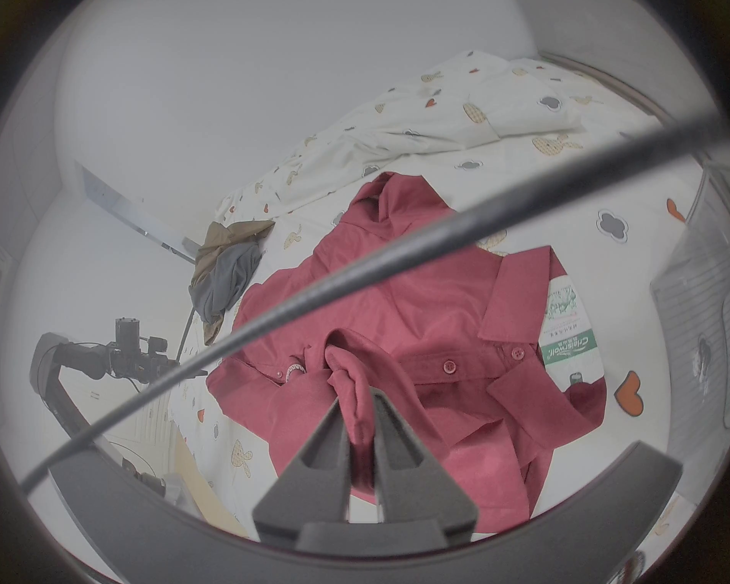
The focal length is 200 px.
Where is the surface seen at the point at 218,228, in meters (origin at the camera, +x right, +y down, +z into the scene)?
(-0.527, -0.227, 0.595)

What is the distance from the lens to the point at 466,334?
172 mm

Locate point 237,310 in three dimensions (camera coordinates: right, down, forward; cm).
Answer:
(-39.0, 5.8, 54.3)

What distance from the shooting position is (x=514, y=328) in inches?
5.74

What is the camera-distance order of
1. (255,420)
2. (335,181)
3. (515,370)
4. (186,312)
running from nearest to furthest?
(515,370) < (255,420) < (335,181) < (186,312)

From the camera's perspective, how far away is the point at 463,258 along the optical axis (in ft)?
0.595

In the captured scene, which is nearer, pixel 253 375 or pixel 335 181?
pixel 253 375

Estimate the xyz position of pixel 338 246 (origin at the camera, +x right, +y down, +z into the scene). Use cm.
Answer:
(-4.4, -7.7, 33.3)

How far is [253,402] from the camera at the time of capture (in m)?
0.283

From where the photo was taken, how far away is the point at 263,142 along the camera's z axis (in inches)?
32.26

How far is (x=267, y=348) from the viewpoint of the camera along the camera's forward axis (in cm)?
35.1

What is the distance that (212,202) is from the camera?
1.203m

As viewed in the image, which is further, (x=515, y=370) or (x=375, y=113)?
(x=375, y=113)

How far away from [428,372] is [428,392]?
1.9 centimetres

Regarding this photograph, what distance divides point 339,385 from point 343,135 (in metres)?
0.554

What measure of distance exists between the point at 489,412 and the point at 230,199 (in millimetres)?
1454

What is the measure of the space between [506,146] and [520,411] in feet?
1.295

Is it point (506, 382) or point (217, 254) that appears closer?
point (506, 382)

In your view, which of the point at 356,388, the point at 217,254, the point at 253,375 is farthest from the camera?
the point at 217,254

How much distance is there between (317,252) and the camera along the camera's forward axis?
0.350m

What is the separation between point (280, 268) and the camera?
486 millimetres

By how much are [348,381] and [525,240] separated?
0.794 feet

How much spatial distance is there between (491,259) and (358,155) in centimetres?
41.3
